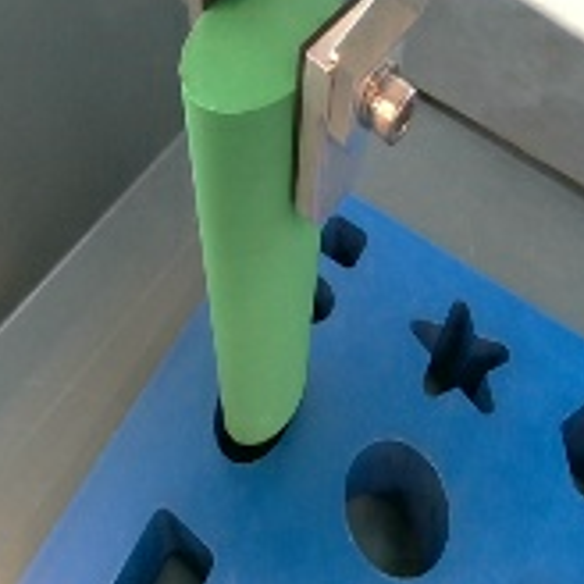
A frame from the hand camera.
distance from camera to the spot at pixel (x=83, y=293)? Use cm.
32.5
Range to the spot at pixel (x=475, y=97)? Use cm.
41.0
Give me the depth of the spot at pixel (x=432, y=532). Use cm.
25.1
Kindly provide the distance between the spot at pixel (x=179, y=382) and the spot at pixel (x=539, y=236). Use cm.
25.2
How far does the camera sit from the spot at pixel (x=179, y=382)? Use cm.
25.0
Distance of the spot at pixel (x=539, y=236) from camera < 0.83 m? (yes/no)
Yes
